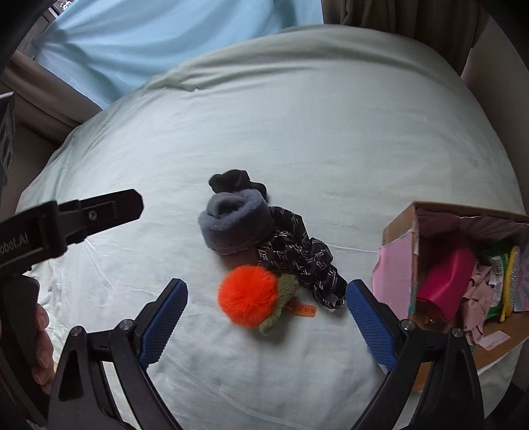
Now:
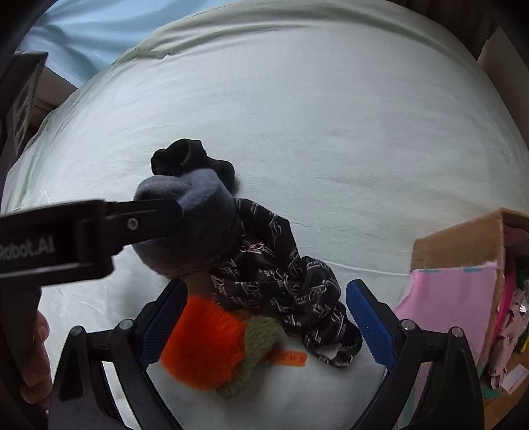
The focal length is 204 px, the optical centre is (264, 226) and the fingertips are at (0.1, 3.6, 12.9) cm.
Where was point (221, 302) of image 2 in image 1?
[264, 265]
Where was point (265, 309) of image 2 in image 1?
[290, 269]
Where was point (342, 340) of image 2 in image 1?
[336, 291]
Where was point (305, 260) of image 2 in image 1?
[311, 239]
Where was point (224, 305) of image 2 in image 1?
[266, 266]
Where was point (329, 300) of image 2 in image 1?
[325, 260]
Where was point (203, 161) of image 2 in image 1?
[248, 183]
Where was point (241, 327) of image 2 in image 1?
[275, 280]
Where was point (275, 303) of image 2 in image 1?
[295, 264]
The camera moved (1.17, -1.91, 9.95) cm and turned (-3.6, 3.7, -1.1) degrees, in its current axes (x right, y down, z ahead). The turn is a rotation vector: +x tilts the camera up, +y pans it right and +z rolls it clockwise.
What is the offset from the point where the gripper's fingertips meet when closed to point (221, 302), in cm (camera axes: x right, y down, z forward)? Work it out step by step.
Same point in image 1: (264, 265)
Lens distortion: too large to triangulate
Depth ≈ 11.8 cm
Right of the camera ≈ -2.6 cm
Down from the camera ≈ 4.7 cm
Offset = (right, down, depth) - fingertips = (-2.6, 4.7, 11.8) - (0.1, 3.6, 12.9) = (-2.7, 1.1, -1.1) cm
If I closed now, would that point be between the fingertips? maybe
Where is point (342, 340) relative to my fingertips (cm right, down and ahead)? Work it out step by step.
Same point in image 1: (336, 291)
Lens distortion: too large to triangulate
Depth ≈ 11.1 cm
Right of the camera ≈ 5.1 cm
Down from the camera ≈ 7.5 cm
Offset = (right, down, depth) - fingertips = (5.1, 7.5, 11.1) - (0.1, 3.6, 12.9) = (5.0, 3.9, -1.8) cm
If I closed now, would that point be between the fingertips? no
